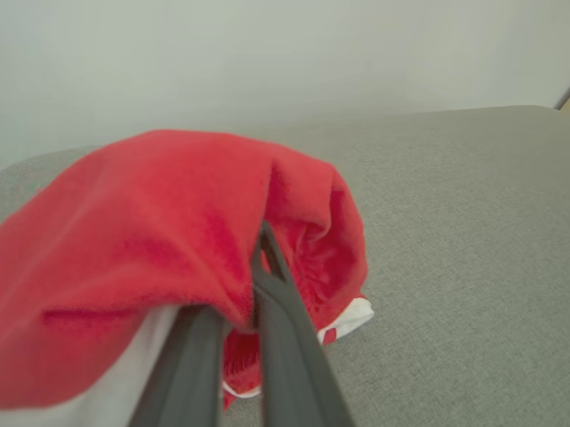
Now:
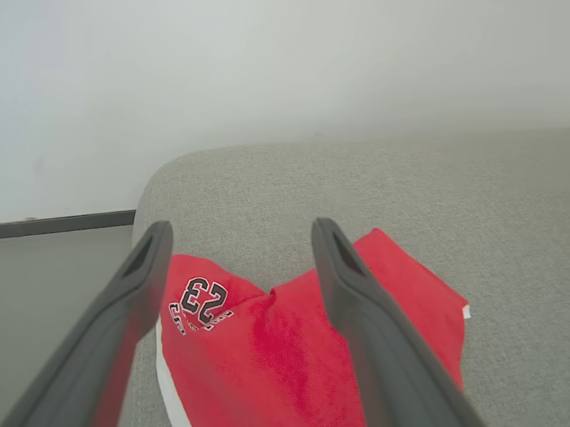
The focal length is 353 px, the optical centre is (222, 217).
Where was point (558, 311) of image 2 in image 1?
[461, 299]
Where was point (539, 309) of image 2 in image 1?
[443, 300]
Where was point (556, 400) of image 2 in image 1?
[481, 411]
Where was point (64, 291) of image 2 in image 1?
out of view
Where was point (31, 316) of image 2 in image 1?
out of view
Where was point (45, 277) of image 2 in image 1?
out of view
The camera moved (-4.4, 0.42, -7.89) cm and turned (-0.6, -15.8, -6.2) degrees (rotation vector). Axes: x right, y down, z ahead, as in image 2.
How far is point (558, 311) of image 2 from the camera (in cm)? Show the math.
Match in image 1: (461, 299)
Lens distortion: too large to triangulate
Estimated depth ~ 28.4 cm
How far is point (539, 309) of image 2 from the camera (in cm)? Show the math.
Match in image 1: (443, 300)
Lens distortion: too large to triangulate
Estimated depth ~ 28.5 cm
